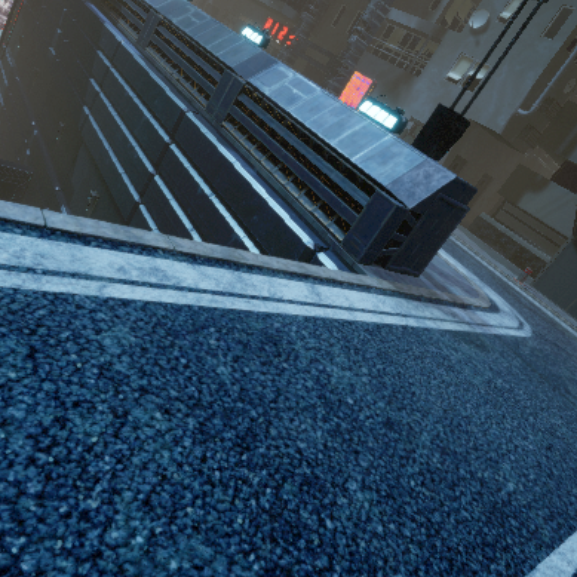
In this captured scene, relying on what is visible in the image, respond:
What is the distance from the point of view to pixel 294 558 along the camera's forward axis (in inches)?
110

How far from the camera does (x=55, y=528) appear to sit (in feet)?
7.29

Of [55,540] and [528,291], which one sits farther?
[528,291]

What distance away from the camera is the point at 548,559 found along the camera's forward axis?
13.4ft

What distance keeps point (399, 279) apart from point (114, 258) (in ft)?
18.2

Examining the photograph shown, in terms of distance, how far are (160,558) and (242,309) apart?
2.47 meters

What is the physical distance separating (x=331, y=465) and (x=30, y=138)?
22.2m

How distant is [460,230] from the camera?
19215mm

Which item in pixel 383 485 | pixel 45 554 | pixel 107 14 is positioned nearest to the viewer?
pixel 45 554

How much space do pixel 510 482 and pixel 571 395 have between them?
445 centimetres

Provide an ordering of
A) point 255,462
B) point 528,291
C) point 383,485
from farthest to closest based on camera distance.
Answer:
point 528,291 > point 383,485 > point 255,462

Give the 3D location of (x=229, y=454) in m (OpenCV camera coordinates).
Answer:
(-0.37, 1.00, 3.10)

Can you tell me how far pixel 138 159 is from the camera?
12901 millimetres

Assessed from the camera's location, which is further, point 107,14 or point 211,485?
point 107,14

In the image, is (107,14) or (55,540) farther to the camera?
(107,14)

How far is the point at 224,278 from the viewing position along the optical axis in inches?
194

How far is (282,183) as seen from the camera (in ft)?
30.5

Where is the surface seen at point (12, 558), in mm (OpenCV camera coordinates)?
(-1098, 1052, 2052)

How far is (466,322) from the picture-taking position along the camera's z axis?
850 centimetres

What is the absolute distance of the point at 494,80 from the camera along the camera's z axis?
18820 mm

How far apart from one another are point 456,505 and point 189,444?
89.9 inches

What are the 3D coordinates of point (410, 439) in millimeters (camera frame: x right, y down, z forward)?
(1068, 1290, 4389)

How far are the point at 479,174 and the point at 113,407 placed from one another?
23255 mm
